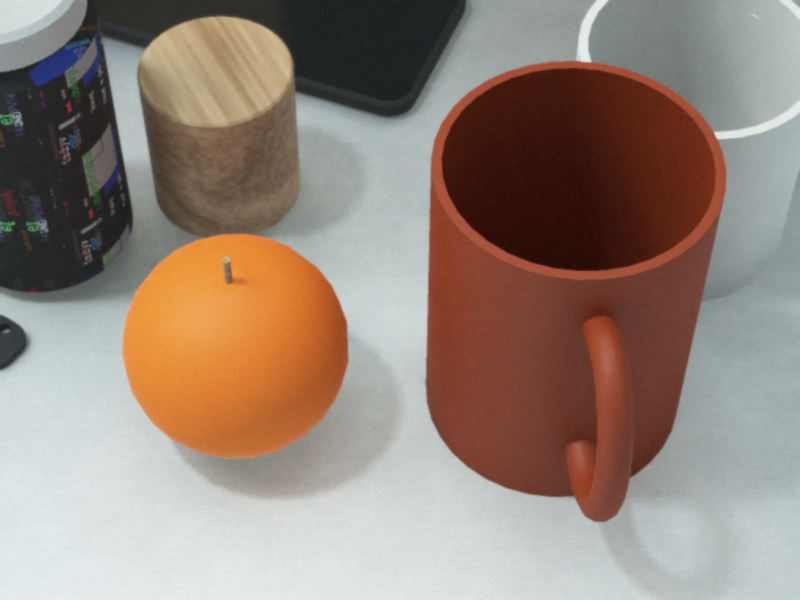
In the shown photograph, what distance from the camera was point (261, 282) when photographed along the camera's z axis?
21.25 inches

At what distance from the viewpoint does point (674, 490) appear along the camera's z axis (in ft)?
1.871

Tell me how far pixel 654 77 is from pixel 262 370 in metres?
0.196

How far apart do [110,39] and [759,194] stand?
266 mm

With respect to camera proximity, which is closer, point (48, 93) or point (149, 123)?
point (48, 93)

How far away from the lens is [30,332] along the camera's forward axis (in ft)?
1.997

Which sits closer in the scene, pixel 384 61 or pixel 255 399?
pixel 255 399

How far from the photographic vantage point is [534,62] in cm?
68.9

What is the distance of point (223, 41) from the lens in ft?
2.006

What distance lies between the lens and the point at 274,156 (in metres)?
0.611

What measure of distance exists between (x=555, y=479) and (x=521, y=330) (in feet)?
0.245

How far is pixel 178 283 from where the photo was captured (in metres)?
0.541

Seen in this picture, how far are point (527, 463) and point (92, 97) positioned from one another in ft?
0.585

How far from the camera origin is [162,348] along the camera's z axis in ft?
1.756

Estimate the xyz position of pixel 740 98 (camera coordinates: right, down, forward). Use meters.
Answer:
(0.121, -0.071, 0.633)

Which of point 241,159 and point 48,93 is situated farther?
point 241,159

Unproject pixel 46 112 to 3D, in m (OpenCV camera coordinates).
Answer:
(-0.109, -0.058, 0.549)
